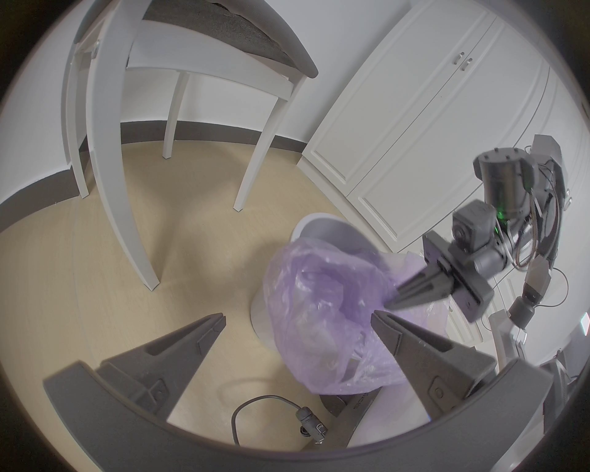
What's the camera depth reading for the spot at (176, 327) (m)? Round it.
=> 0.24 m
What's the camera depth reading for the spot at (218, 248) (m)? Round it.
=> 0.39 m
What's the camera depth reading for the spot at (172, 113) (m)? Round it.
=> 0.36 m
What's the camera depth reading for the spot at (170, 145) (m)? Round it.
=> 0.44 m
